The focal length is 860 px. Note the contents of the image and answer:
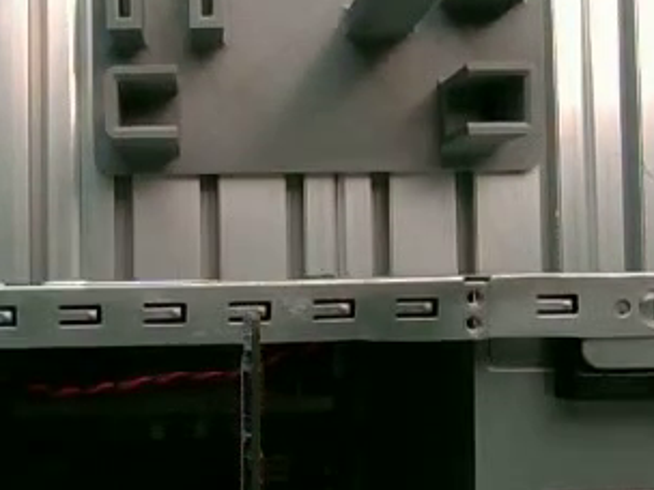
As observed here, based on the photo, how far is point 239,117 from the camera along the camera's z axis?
1.283 feet

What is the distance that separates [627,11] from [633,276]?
9.02 inches

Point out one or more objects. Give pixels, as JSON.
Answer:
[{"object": "ram", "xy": [250, 443]}]

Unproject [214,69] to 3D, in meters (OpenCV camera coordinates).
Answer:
(-0.052, -0.080, 0.390)

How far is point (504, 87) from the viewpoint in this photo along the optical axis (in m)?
0.382

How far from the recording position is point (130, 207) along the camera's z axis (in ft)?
1.262

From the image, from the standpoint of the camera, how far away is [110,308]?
0.215 m

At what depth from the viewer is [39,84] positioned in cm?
38.1

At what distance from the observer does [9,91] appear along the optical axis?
0.379m

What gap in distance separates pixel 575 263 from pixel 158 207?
19.4cm

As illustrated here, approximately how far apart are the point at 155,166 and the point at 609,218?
21.1 centimetres

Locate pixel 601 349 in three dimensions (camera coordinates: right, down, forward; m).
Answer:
(0.072, 0.028, 0.239)

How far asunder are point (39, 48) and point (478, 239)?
221 millimetres

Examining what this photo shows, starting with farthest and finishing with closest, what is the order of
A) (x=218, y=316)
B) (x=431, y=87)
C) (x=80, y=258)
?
(x=431, y=87) > (x=80, y=258) > (x=218, y=316)

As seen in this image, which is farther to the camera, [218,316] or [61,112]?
[61,112]

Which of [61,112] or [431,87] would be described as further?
[431,87]

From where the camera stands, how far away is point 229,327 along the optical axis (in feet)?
0.722

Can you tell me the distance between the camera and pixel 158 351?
225mm
